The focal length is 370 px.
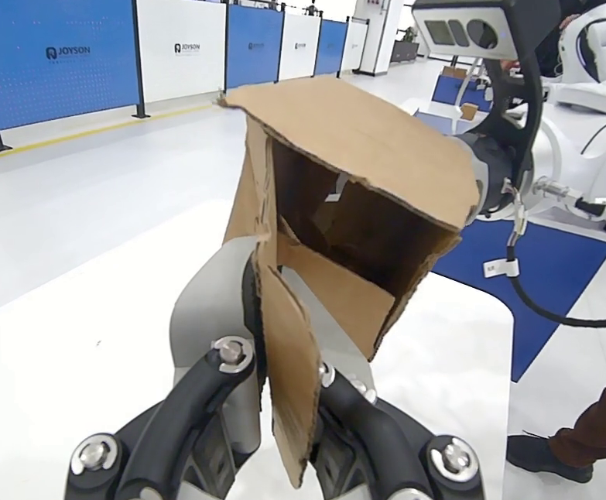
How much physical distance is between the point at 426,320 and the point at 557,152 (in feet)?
1.10

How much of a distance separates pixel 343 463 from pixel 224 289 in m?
0.06

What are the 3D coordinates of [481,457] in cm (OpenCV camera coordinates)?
(18.3, 21.1, 37.4)

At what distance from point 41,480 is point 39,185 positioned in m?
2.33

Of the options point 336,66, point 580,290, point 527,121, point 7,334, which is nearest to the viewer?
point 527,121

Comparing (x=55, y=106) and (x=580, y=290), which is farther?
(x=55, y=106)

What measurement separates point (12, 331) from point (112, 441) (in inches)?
17.97

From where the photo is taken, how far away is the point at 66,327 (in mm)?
423

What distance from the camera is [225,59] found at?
4062mm

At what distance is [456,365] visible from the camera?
0.48 m

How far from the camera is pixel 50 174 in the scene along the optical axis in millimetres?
2217

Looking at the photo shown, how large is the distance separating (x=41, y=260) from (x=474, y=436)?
1758 mm

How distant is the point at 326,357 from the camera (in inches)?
3.76

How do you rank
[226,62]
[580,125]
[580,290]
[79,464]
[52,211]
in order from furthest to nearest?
[226,62]
[52,211]
[580,290]
[580,125]
[79,464]

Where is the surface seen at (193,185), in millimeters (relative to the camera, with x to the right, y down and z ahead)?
(-709, -421, 2391)

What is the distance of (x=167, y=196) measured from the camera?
2.21m

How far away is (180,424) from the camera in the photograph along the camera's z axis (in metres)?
0.07

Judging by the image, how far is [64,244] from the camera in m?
1.65

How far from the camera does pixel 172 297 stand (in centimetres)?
50.3

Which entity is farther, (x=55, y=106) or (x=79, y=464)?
(x=55, y=106)

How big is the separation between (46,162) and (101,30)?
46.94 inches

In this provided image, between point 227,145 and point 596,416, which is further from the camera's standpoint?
point 227,145

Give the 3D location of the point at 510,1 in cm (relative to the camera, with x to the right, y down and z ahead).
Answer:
(9.1, -10.9, 16.9)
